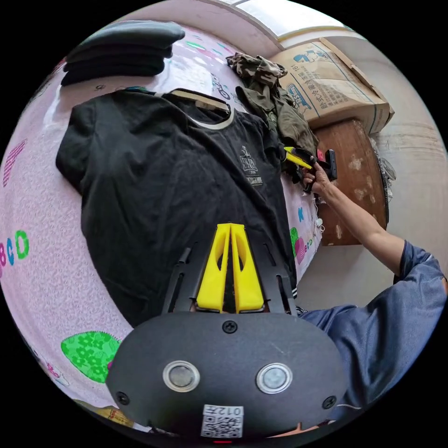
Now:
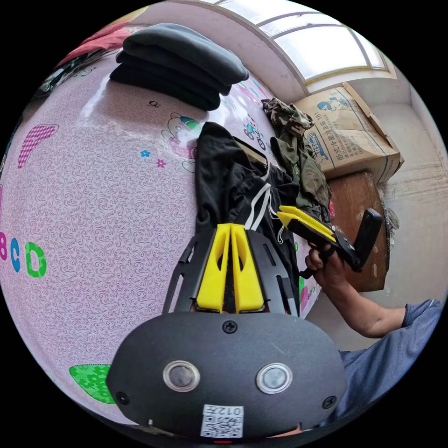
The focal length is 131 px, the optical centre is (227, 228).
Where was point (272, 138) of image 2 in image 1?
[238, 88]
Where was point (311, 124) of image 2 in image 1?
[284, 72]
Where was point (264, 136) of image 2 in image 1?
[229, 87]
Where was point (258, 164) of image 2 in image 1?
[219, 110]
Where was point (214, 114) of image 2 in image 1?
[164, 76]
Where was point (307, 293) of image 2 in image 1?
[303, 245]
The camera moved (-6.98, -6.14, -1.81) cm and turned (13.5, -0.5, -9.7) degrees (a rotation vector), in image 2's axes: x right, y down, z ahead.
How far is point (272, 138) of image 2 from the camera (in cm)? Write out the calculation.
Match in image 1: (238, 88)
Lens distortion: too large to triangulate
Depth ≈ 49.4 cm
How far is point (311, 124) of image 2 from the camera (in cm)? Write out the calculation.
Match in image 1: (284, 72)
Lens distortion: too large to triangulate
Depth ≈ 59.2 cm
